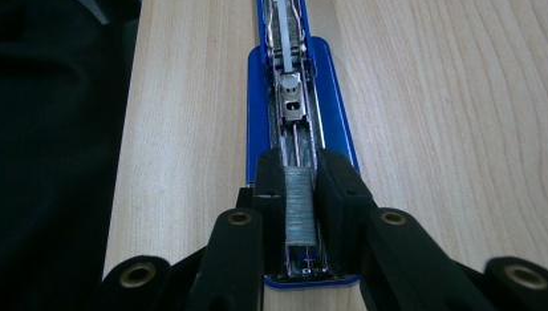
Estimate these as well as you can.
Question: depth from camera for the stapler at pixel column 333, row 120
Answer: About 0.146 metres.

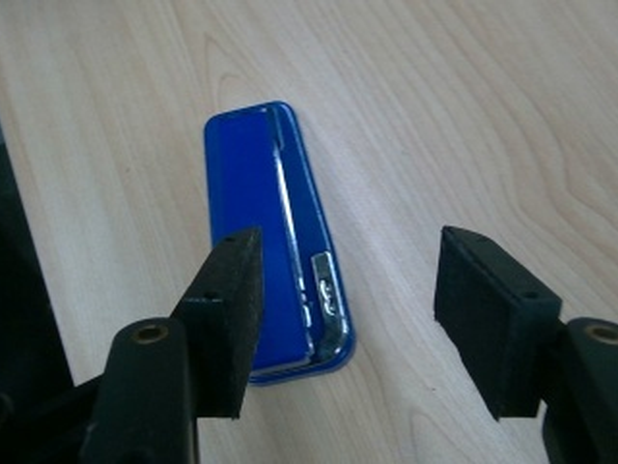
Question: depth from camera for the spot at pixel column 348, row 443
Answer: About 0.176 metres.

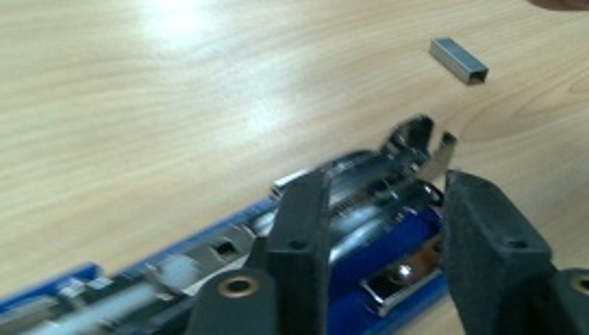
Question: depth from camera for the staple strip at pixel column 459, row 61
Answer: About 0.239 metres.

